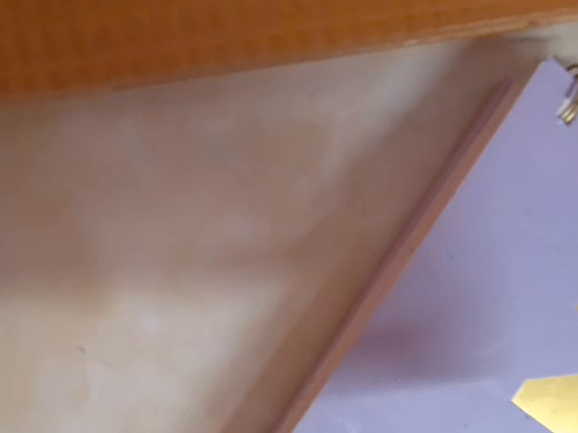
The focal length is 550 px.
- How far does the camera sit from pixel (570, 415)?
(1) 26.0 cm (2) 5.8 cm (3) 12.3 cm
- 3
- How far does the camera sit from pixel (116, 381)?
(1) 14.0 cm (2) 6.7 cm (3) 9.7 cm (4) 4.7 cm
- 1
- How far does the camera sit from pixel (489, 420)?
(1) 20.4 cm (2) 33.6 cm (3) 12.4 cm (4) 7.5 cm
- 3
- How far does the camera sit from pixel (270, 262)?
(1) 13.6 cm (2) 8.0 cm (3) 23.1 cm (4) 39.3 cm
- 1
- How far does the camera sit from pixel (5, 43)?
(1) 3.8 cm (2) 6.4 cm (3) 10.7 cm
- 3
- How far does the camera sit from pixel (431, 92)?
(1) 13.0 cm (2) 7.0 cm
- 1
